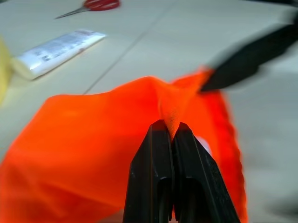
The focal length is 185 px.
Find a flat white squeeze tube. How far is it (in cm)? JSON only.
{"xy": [56, 48], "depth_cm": 28.1}
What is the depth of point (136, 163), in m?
0.07
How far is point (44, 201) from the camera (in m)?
0.13
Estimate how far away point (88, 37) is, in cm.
32.6
